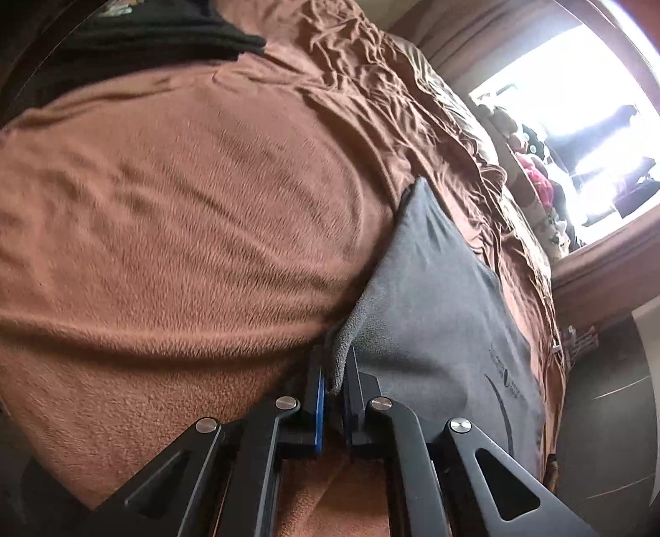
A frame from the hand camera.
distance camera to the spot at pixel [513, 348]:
314 millimeters
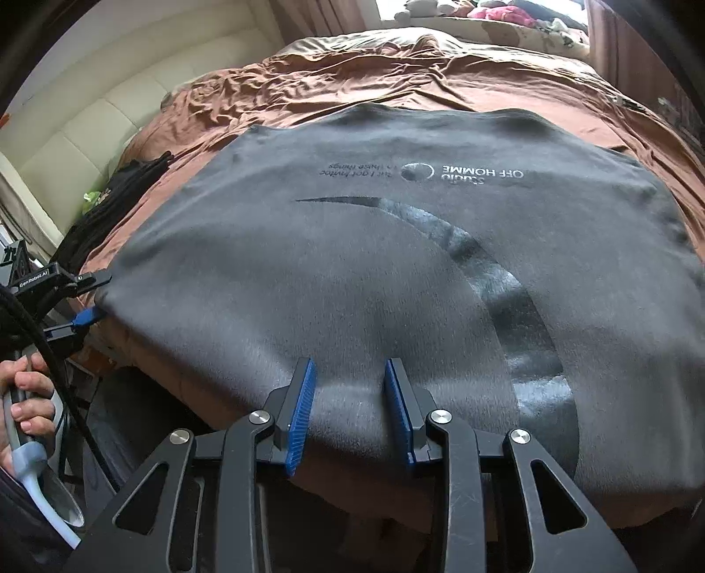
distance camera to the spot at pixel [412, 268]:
126 millimeters
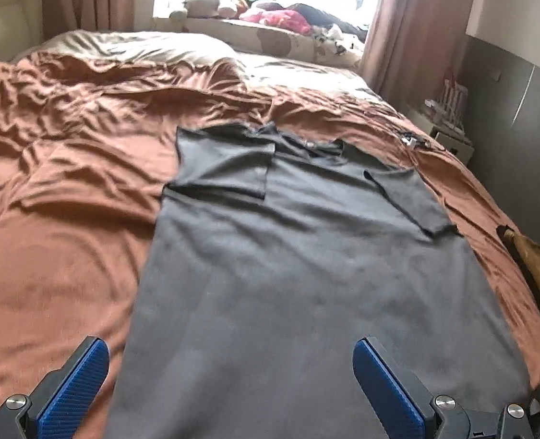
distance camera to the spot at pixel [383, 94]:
1506 millimeters
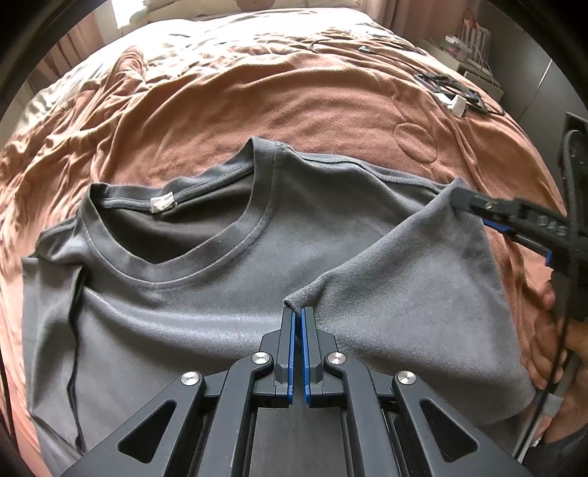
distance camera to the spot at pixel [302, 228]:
153 millimeters
